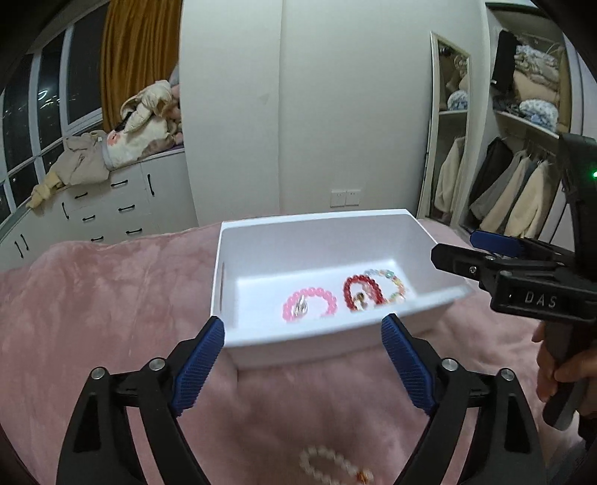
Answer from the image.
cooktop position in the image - Not in frame.
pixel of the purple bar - Not in this picture.
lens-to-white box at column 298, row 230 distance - 316 mm.
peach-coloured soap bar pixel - No peach-coloured soap bar in this image.
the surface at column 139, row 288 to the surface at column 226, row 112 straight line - 711 mm.
